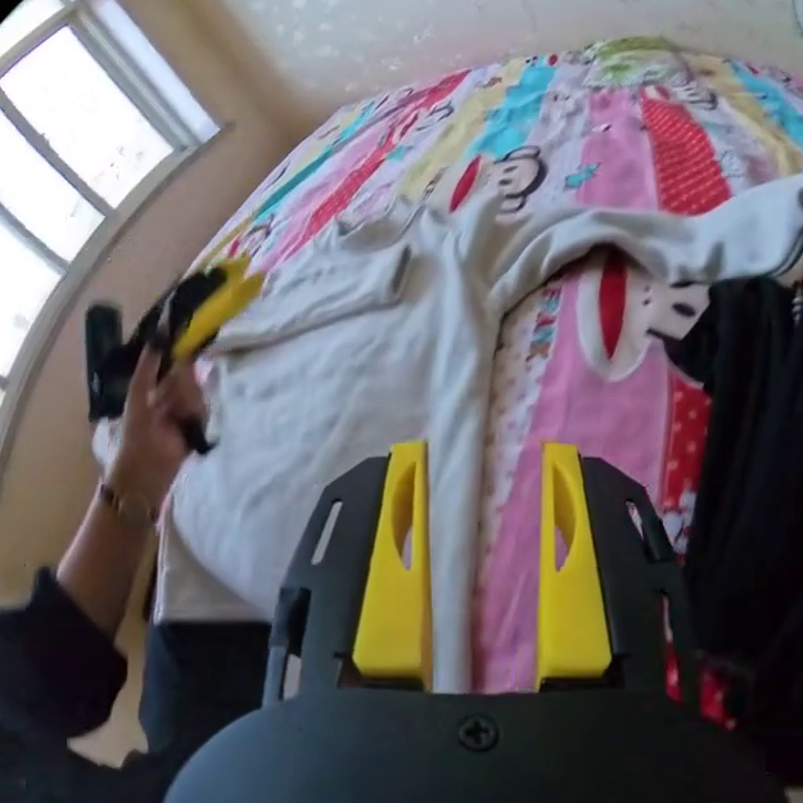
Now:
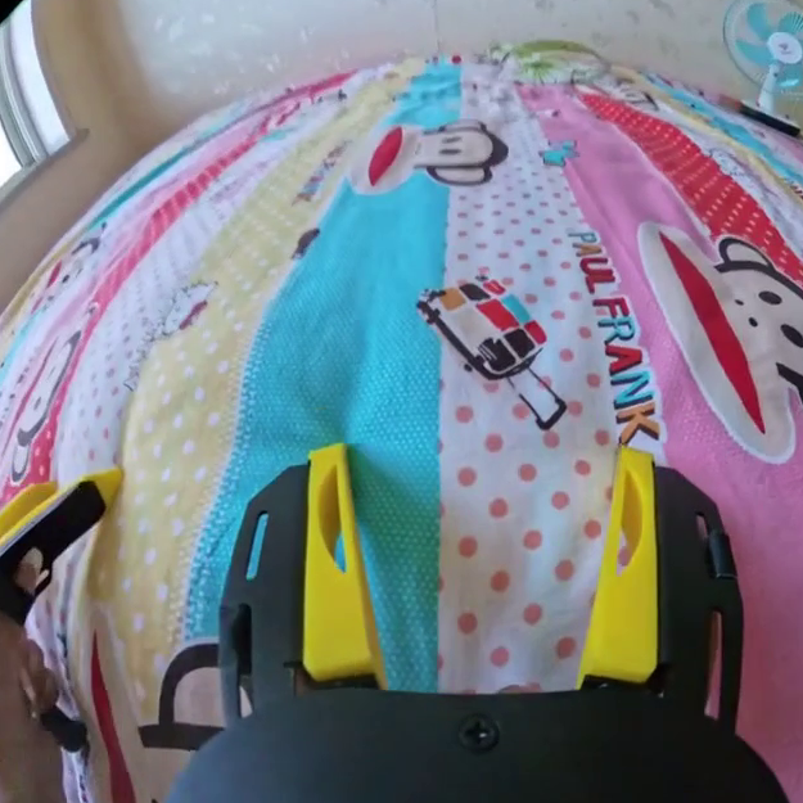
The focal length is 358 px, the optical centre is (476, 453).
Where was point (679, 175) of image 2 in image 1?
[671, 186]
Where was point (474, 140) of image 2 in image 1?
[525, 168]
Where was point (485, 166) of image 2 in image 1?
[524, 194]
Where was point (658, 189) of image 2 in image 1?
[642, 204]
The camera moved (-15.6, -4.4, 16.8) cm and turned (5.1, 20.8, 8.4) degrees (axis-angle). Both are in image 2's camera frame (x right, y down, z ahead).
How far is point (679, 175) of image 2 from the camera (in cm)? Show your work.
In image 1: (671, 186)
Lens distortion: too large to triangulate
Estimated depth ≈ 28.0 cm
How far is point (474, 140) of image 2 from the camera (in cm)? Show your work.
In image 1: (525, 168)
Lens distortion: too large to triangulate
Estimated depth ≈ 31.5 cm
